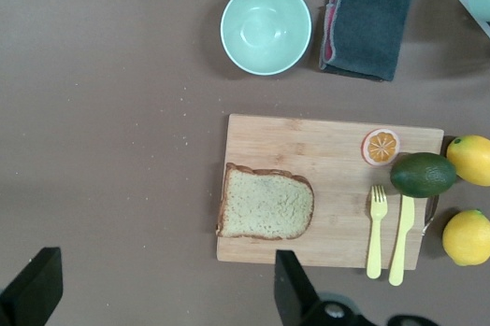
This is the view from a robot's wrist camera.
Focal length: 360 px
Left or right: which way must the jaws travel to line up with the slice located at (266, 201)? right
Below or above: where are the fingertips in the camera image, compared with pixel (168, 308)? above
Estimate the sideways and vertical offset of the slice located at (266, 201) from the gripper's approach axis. right 0.119 m, then down 0.095 m
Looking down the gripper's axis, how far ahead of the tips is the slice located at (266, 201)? 0.367 m
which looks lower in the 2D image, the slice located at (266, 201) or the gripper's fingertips the gripper's fingertips
